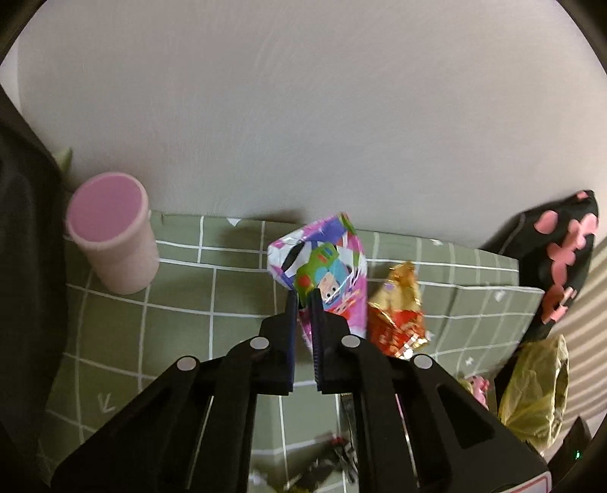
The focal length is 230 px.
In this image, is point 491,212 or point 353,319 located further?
point 491,212

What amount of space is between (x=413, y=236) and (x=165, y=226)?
0.760 feet

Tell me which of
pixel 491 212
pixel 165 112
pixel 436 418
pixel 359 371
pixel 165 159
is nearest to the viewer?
pixel 436 418

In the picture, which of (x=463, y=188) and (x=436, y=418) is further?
(x=463, y=188)

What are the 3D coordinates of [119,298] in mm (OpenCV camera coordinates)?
(-127, 38, 125)

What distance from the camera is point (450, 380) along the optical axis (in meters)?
0.053

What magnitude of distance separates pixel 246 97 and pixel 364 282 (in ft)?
0.444

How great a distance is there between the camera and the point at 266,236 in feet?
0.600

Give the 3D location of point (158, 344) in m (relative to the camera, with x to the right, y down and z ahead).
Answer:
(-0.094, 0.067, 0.124)

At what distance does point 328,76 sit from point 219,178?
0.094 metres

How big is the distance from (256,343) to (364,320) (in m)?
0.103

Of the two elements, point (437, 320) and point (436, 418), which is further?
point (437, 320)

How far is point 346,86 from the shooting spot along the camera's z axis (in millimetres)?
96

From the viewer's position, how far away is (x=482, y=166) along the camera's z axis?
0.455 feet

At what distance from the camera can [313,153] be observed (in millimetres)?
134

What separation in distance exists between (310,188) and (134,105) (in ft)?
0.419

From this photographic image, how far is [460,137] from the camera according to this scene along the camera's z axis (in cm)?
11.8

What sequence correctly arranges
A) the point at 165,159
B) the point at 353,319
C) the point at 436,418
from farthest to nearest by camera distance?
the point at 353,319
the point at 165,159
the point at 436,418

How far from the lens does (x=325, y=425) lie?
0.453ft

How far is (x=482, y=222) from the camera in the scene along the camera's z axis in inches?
8.17

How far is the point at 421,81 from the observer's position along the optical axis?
0.292 feet

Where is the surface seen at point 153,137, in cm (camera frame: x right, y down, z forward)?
(-8.7, -6.3, 10.8)

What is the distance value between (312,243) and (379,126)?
0.266 ft
